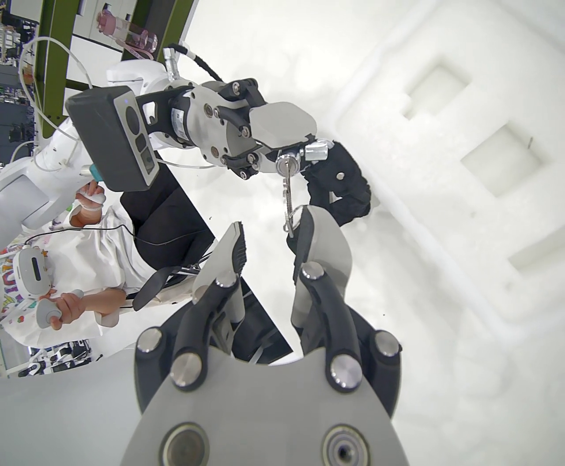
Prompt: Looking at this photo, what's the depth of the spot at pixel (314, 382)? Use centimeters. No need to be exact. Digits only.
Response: 6

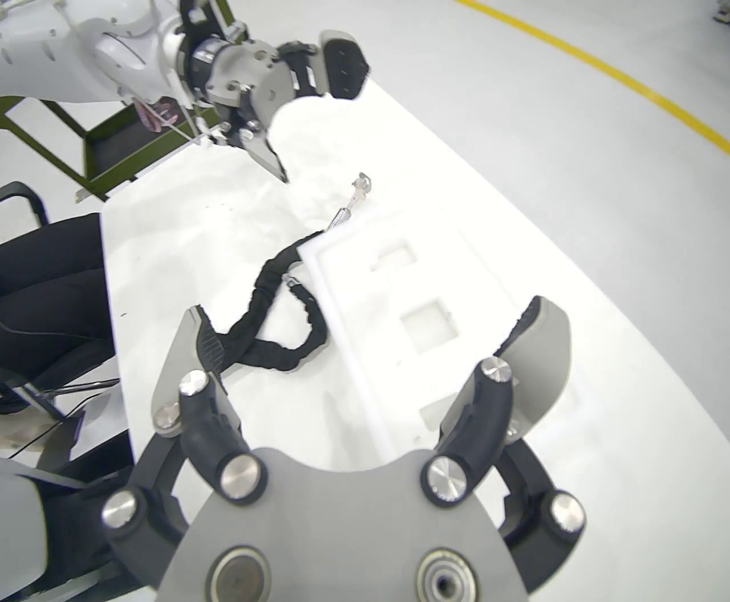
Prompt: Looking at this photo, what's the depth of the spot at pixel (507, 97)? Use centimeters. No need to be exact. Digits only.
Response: 124

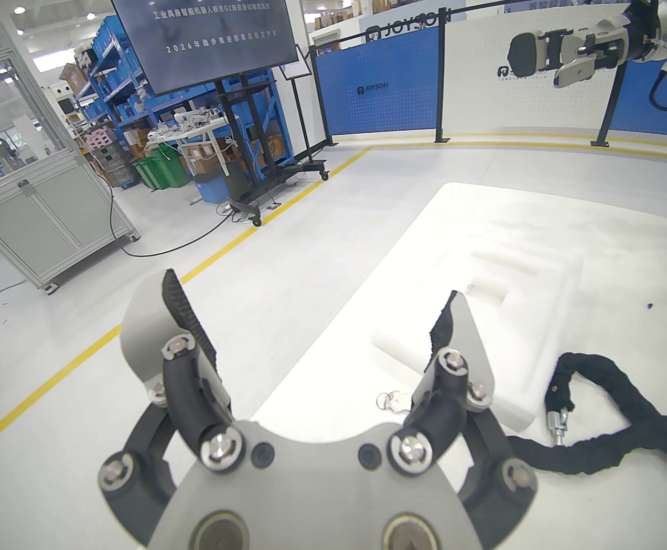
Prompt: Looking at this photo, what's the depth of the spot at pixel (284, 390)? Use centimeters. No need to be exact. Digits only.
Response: 34

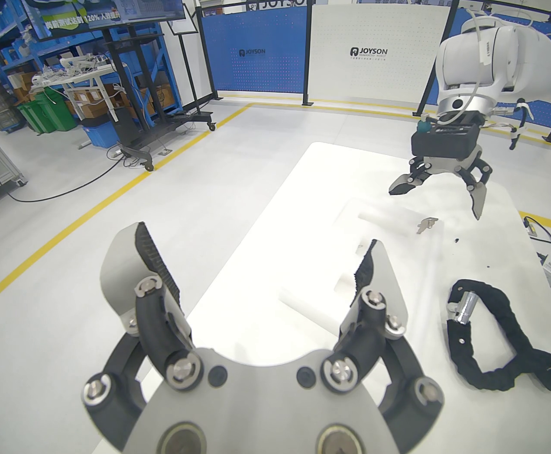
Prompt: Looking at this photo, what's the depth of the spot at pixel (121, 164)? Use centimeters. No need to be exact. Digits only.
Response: 196

